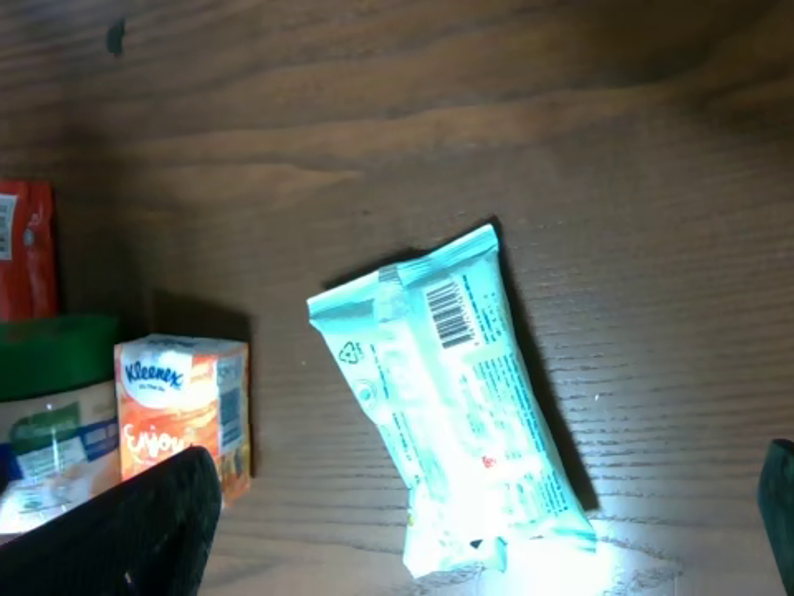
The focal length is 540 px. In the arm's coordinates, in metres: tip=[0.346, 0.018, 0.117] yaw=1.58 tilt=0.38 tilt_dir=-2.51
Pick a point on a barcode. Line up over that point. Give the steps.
Barcode: at (445, 305)
Going straight down, the gripper lands at: (553, 346)
Error right in the image ≈ -0.040 m
Error up in the image ≈ 0.017 m
Image right, in the arm's axes = (cos(yaw), sin(yaw)) = (cos(1.58), sin(1.58)) = (-0.009, 1.000)
Image up, in the arm's axes = (-sin(yaw), cos(yaw)) = (-1.000, -0.009)
Move = error right × image right + error up × image up = -0.040 × (-0.009, 1.000) + 0.017 × (-1.000, -0.009) = (-0.017, -0.040) m
New position = tip + move = (0.346, 0.018) + (-0.017, -0.040) = (0.329, -0.022) m
Distance to move = √((-0.017)² + (-0.040)²) = 0.043 m
Lined up before the move (within 0.02 m)? 0.043 ≥ 0.02, so no
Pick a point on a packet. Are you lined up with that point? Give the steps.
Packet: at (181, 374)
Going straight down, the gripper lands at: (553, 346)
Error right in the image ≈ -0.152 m
Error up in the image ≈ -0.015 m
Image right, in the arm's axes = (cos(yaw), sin(yaw)) = (cos(1.58), sin(1.58)) = (-0.009, 1.000)
Image up, in the arm's axes = (-sin(yaw), cos(yaw)) = (-1.000, -0.009)
Move = error right × image right + error up × image up = -0.152 × (-0.009, 1.000) + (-0.015) × (-1.000, -0.009) = (0.016, -0.152) m
New position = tip + move = (0.346, 0.018) + (0.016, -0.152) = (0.362, -0.134) m
Distance to move = √(0.016² + (-0.152)²) = 0.153 m
Lined up (within 0.02 m)? 0.153 ≥ 0.02, so no
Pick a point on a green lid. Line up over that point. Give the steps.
Green lid: at (42, 356)
Going straight down, the gripper lands at: (553, 346)
Error right in the image ≈ -0.204 m
Error up in the image ≈ -0.006 m
Image right, in the arm's axes = (cos(yaw), sin(yaw)) = (cos(1.58), sin(1.58)) = (-0.009, 1.000)
Image up, in the arm's axes = (-sin(yaw), cos(yaw)) = (-1.000, -0.009)
Move = error right × image right + error up × image up = -0.204 × (-0.009, 1.000) + (-0.006) × (-1.000, -0.009) = (0.008, -0.204) m
New position = tip + move = (0.346, 0.018) + (0.008, -0.204) = (0.354, -0.186) m
Distance to move = √(0.008² + (-0.204)²) = 0.204 m
Lined up before the move (within 0.02 m)? 0.204 ≥ 0.02, so no
